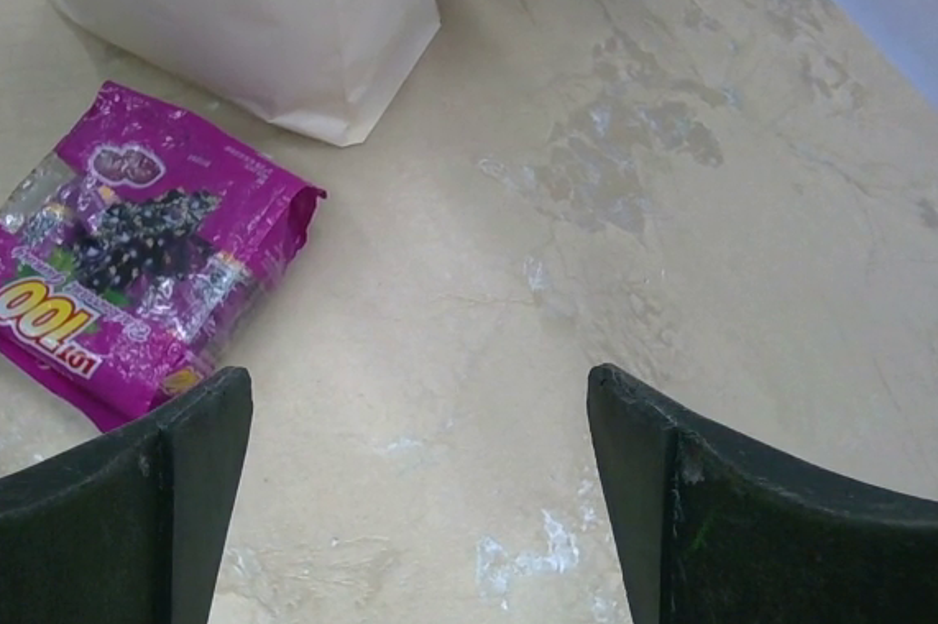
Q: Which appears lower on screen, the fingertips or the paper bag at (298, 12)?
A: the fingertips
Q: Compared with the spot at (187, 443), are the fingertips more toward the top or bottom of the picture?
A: top
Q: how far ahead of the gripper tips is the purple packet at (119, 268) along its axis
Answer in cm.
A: 14.2
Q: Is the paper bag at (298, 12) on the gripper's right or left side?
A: left
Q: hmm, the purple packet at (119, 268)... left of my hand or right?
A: left
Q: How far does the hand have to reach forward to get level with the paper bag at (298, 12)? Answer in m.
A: 0.233
